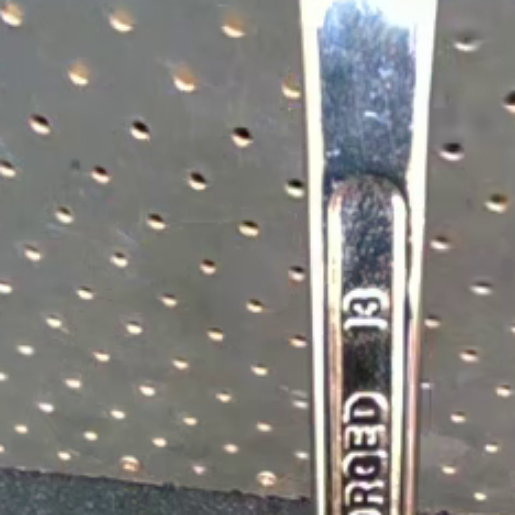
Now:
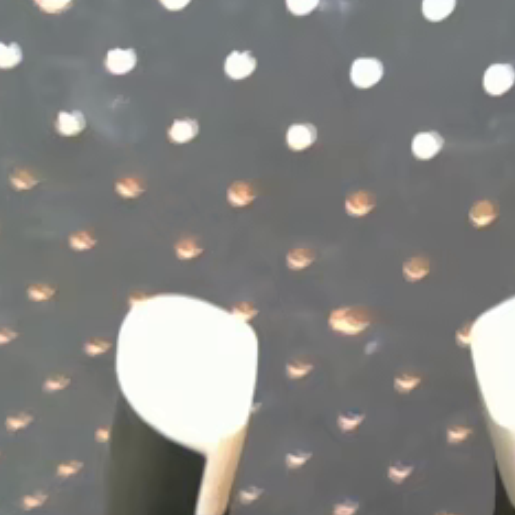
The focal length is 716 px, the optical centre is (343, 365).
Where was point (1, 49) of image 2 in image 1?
out of view
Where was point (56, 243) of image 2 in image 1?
out of view
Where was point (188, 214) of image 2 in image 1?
out of view
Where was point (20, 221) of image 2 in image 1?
out of view
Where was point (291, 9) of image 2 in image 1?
out of view
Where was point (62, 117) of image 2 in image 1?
out of view
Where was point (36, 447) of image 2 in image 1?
out of view
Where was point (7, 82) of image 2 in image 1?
out of view
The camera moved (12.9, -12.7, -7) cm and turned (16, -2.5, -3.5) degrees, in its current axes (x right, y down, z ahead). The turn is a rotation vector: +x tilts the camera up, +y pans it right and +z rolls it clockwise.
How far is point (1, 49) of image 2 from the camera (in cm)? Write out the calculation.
In image 1: out of view, so can't triangulate
Estimated depth: about 16.9 cm
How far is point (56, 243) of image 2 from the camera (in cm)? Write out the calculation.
In image 1: out of view, so can't triangulate
Estimated depth: about 18.2 cm
